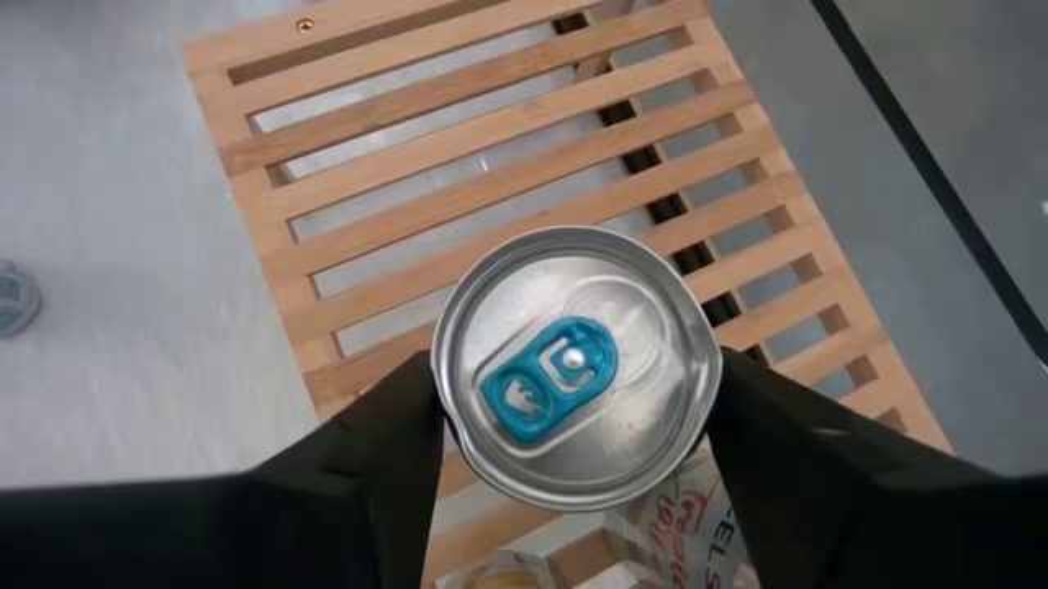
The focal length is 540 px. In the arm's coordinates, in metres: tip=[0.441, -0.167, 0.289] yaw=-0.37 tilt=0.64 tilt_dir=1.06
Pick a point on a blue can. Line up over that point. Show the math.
Blue can: pixel (573, 368)
Going straight down, the gripper lands at: (573, 385)
Error right in the picture ≈ -0.003 m
Error up in the picture ≈ 0.001 m
Picture right, in the arm's axes = (cos(yaw), sin(yaw)) = (cos(-0.37), sin(-0.37)) = (0.932, -0.362)
Picture up, in the arm's axes = (-sin(yaw), cos(yaw)) = (0.362, 0.932)
Move = error right · picture right + error up · picture up = -0.003 · (0.932, -0.362) + 0.001 · (0.362, 0.932) = (-0.002, 0.002) m
Goal = tip + move = (0.441, -0.167) + (-0.002, 0.002) = (0.439, -0.165) m
Length of the move = √((-0.002)² + 0.002²) = 0.003 m
Lined up before moving (within 0.02 m)? 0.003 < 0.02, so yes
